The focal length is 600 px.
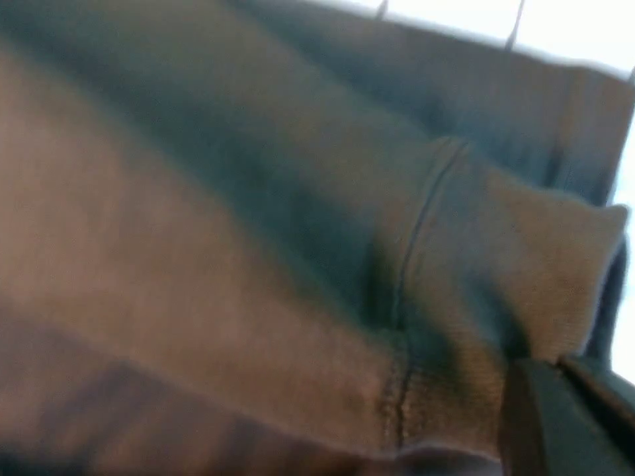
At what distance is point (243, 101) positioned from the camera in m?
0.207

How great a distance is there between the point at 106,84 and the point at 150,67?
1.5 cm

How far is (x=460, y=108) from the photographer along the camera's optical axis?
210 mm

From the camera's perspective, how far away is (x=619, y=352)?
8.33 inches

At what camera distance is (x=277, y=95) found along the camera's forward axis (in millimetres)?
207

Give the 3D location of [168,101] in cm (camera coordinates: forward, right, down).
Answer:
(20.5, -5.0, -4.6)

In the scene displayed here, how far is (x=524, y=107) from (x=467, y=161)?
0.102 feet

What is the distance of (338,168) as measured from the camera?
0.665 ft

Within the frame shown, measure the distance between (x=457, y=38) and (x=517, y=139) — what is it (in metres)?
0.041

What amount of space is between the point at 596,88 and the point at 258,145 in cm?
12.0

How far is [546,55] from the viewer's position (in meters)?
0.210

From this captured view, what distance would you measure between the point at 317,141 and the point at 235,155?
0.092ft

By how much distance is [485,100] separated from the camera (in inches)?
8.28

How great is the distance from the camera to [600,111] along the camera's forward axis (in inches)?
8.25

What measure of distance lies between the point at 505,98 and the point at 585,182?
0.040 m

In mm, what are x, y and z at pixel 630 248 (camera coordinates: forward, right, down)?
(209, 110, 4)

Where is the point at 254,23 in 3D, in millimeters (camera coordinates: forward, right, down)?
(210, -22, -74)

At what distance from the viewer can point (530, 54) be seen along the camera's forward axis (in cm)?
21.0
